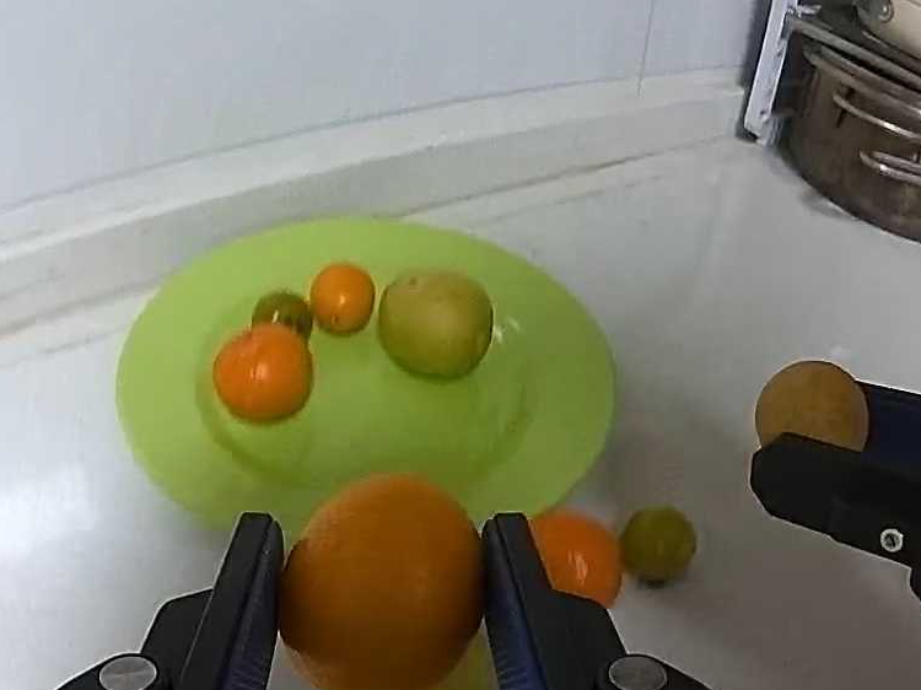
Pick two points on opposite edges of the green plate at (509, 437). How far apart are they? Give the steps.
Real size ≈ 22.2 cm
Edge pixels: (117, 390), (609, 356)
Size in the image = √((609 - 117)² + (390 - 356)²) = 493 px
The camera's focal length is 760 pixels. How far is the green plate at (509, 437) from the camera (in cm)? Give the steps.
Distance from the camera = focal length · real size / size in the image = 760 · 22.2 / 493 = 34.2 cm
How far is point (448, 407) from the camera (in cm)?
33.4
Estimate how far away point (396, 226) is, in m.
0.417
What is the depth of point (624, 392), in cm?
35.1
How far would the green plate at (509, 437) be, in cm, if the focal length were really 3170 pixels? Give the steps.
Distance from the camera = focal length · real size / size in the image = 3170 · 22.2 / 493 = 142.7 cm
